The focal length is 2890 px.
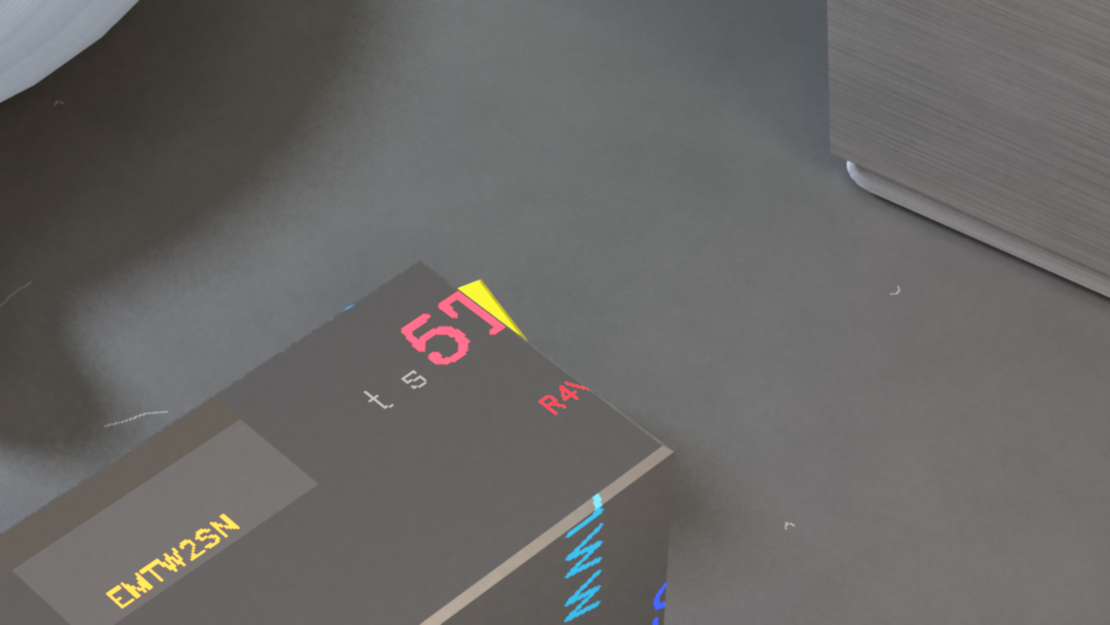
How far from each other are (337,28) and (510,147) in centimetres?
5.1

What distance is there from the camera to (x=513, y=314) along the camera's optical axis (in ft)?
1.770

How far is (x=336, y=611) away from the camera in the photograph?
0.850ft

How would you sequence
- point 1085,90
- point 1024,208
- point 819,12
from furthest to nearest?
point 819,12
point 1024,208
point 1085,90

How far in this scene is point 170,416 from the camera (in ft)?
1.707

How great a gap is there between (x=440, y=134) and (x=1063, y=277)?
0.125 m

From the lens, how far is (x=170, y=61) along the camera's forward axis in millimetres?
589

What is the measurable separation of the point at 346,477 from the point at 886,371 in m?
0.272

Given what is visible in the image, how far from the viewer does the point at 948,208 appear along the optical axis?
55.2cm

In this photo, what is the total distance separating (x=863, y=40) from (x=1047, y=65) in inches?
1.54

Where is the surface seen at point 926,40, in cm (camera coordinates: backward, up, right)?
(-51.6, 4.8, 6.6)

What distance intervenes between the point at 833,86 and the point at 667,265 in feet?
0.151

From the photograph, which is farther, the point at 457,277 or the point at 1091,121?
the point at 457,277

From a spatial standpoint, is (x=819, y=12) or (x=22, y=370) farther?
(x=819, y=12)

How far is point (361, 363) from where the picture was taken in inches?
11.05

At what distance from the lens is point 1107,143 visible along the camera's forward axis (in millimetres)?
508

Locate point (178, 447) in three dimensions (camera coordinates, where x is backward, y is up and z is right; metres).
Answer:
(-0.273, -0.013, -0.035)

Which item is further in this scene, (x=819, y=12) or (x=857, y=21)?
(x=819, y=12)

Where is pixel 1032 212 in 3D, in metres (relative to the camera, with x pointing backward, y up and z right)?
(-0.536, 0.019, 0.088)

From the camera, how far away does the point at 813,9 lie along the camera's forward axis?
1.977 ft

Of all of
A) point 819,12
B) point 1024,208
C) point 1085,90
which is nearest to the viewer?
point 1085,90

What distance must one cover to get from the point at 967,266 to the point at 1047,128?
0.142 ft

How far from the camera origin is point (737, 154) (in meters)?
0.571
